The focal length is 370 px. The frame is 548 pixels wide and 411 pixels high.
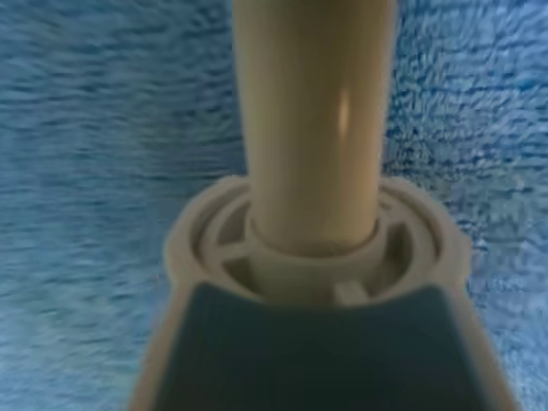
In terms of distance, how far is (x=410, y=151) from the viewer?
7.7cm

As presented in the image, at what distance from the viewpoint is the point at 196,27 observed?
0.074 meters

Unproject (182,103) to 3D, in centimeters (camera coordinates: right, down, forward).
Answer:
(-2.0, -2.2, 8.3)

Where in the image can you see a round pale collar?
[317,274]

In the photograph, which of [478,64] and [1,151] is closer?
[478,64]

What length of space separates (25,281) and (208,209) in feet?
0.266

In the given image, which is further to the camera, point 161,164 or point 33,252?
point 33,252

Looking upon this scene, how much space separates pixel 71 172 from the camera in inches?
3.89

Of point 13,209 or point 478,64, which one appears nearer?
point 478,64

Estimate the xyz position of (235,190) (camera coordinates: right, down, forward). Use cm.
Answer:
(-0.8, -0.3, 8.5)

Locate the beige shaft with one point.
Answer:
(309, 114)

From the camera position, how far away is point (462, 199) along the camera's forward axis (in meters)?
0.080

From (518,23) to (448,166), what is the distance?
0.029 metres

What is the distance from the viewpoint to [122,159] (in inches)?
3.68

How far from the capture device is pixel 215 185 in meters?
0.088

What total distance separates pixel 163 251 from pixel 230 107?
47 mm

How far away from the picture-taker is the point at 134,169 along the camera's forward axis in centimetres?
9.4

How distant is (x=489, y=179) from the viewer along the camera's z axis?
3.01 inches
